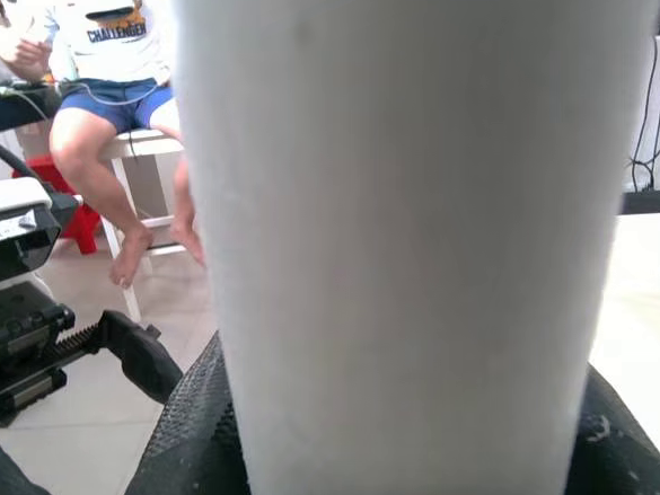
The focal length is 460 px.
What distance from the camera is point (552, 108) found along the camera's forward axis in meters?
0.04

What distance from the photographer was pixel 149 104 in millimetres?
1005

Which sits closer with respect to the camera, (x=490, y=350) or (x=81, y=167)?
(x=490, y=350)

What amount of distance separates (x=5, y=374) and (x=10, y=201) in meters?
0.08

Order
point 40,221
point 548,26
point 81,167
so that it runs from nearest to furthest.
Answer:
point 548,26, point 40,221, point 81,167

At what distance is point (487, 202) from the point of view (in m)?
0.04

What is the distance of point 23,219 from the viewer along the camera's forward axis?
177 mm

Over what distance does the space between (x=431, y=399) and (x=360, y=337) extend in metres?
0.01

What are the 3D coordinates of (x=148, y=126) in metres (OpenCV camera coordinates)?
(-0.403, -0.268, 1.011)

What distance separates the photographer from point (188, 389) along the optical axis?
0.210ft

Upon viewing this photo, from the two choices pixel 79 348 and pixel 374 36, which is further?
pixel 79 348

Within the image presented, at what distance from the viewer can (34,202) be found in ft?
0.60

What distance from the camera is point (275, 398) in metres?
0.06

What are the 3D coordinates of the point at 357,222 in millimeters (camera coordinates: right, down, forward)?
(3, -3, 47)

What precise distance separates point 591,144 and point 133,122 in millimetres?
1109

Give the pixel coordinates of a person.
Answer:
(107, 81)

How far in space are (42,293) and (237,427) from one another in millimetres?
187

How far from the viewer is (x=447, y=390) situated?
0.05 m
